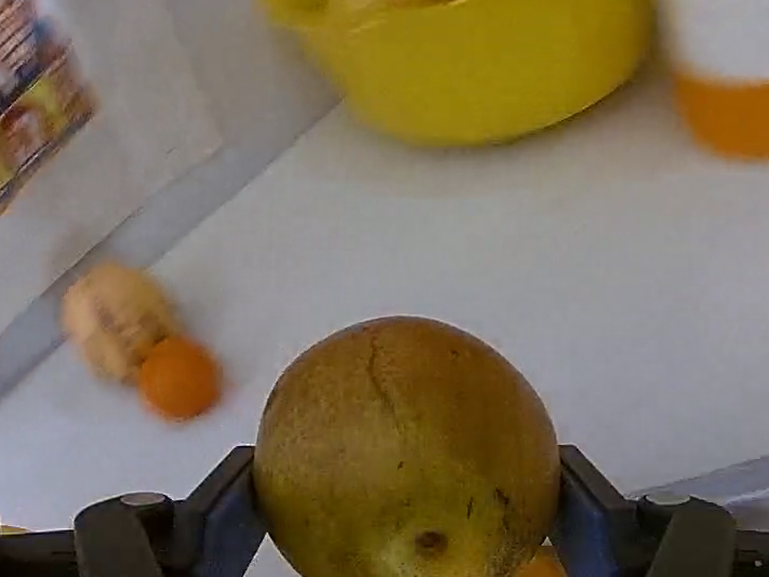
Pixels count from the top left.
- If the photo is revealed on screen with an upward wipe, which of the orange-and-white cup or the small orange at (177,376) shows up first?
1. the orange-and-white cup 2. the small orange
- 2
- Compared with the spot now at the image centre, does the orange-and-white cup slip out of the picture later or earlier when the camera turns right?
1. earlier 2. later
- 2
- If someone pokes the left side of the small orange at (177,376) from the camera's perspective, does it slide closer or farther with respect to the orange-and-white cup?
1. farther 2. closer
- 2
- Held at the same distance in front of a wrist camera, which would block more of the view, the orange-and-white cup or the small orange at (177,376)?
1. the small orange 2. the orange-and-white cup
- 2
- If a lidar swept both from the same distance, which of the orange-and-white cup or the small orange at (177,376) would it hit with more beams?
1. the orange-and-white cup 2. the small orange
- 1
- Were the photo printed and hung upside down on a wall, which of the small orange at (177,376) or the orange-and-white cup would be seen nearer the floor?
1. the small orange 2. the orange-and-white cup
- 2
